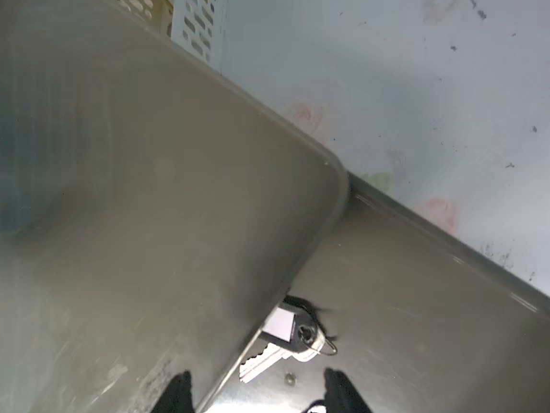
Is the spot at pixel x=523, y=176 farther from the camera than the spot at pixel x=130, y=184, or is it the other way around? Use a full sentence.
From the camera's viewpoint, the farther of the spot at pixel x=523, y=176 and the spot at pixel x=130, y=184 is the spot at pixel x=523, y=176.

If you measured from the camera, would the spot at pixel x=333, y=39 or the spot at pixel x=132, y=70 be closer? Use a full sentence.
In the depth comparison of the spot at pixel x=333, y=39 and the spot at pixel x=132, y=70, the closer one is the spot at pixel x=132, y=70.

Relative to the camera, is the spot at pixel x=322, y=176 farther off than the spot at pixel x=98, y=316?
No

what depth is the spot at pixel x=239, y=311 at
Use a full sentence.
From where the picture was taken, the spot at pixel x=239, y=311 is about 12.0 centimetres away.

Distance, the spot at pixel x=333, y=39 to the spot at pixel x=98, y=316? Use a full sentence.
The distance from the spot at pixel x=333, y=39 to the spot at pixel x=98, y=316 is 30.6 centimetres.

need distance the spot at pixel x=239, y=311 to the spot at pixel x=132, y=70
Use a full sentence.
In the real scene, the spot at pixel x=239, y=311 and the spot at pixel x=132, y=70 are separated by 10.2 centimetres, point to point.

